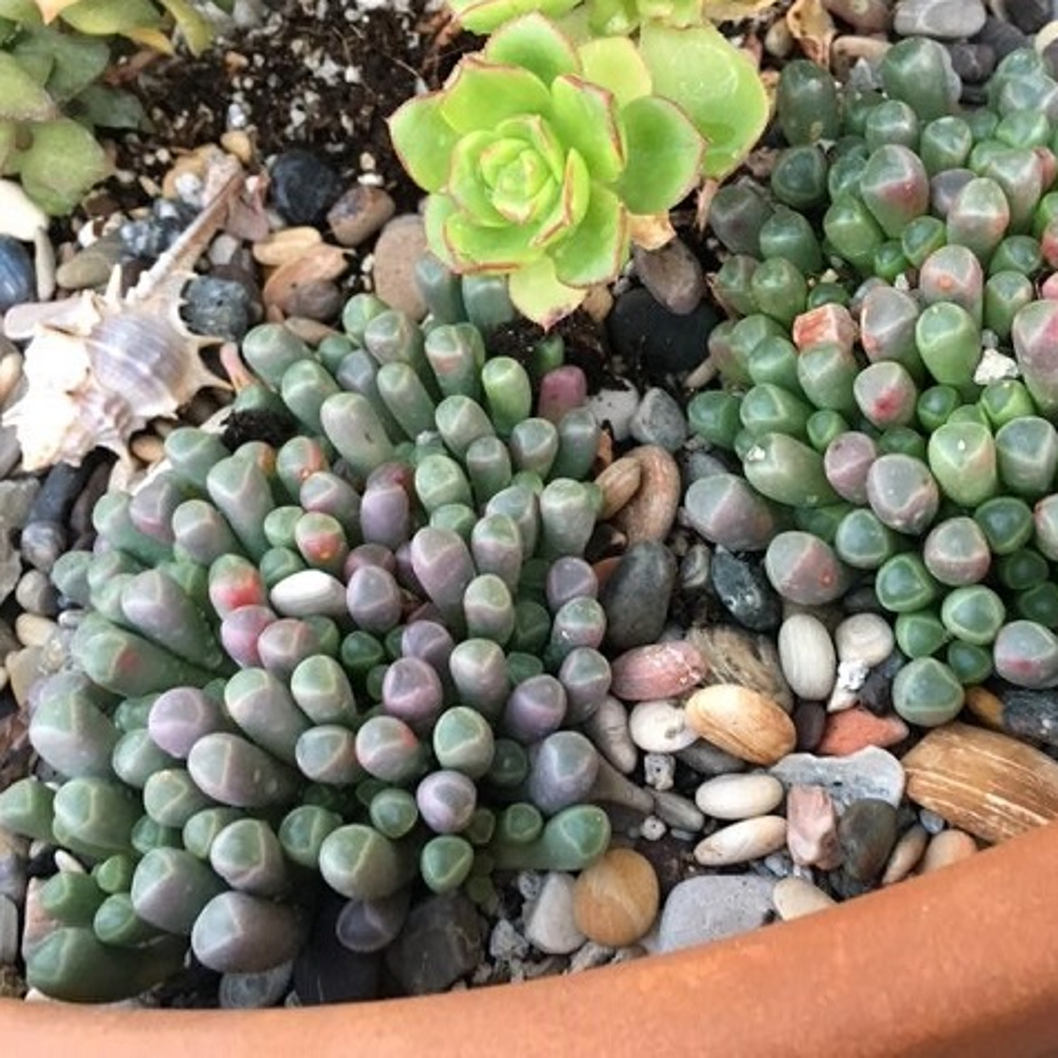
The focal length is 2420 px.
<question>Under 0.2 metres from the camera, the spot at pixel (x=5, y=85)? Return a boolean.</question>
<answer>false</answer>
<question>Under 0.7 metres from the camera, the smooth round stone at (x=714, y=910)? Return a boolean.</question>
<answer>true</answer>
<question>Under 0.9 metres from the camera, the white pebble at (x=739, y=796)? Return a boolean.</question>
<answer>true</answer>
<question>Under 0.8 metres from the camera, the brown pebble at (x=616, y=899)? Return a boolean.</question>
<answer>true</answer>
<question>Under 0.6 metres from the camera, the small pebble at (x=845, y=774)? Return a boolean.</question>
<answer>true</answer>
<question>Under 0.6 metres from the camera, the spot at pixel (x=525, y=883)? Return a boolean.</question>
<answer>true</answer>
